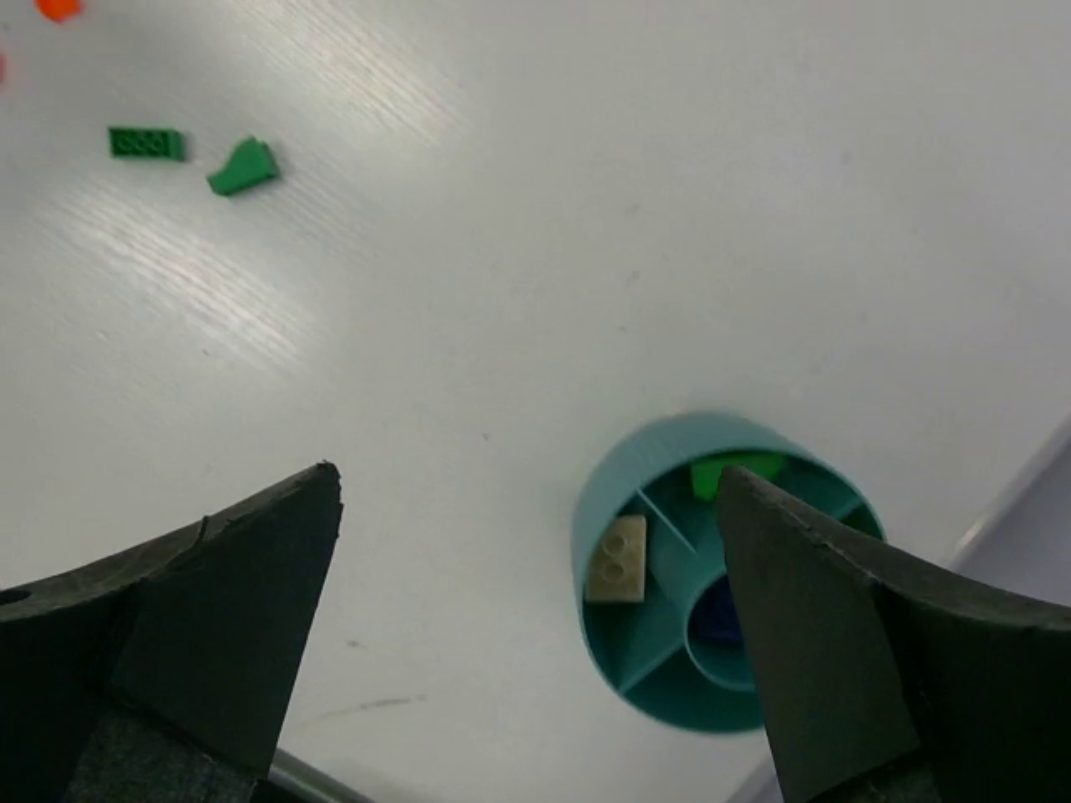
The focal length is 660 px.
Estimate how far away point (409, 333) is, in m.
0.367
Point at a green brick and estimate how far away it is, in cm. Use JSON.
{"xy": [131, 143], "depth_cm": 33.2}
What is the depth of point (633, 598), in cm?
34.9
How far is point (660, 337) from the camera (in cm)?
37.4
